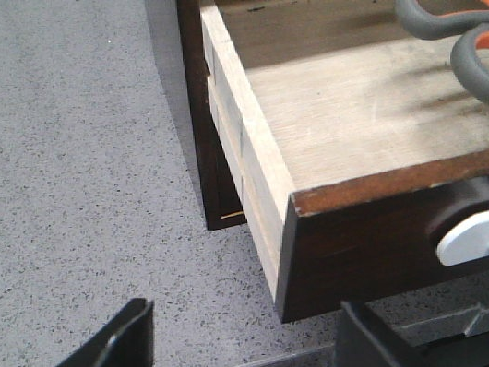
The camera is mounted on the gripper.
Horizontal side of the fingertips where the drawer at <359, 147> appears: right
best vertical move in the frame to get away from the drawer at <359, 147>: down
